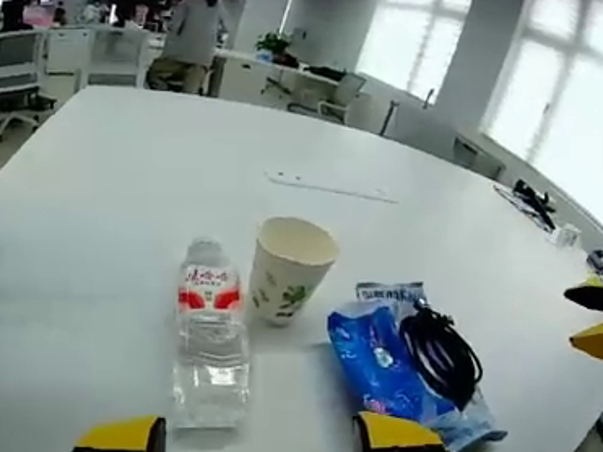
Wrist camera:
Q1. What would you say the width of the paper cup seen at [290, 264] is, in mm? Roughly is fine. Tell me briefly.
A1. Just about 59 mm.

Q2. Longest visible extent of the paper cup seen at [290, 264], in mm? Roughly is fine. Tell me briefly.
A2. 94 mm end to end.

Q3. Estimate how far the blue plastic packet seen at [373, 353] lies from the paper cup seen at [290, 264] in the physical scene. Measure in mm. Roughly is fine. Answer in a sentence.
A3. They're about 112 mm apart.

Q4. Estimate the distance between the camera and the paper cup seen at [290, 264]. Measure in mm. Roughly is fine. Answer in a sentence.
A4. Its depth is about 264 mm.

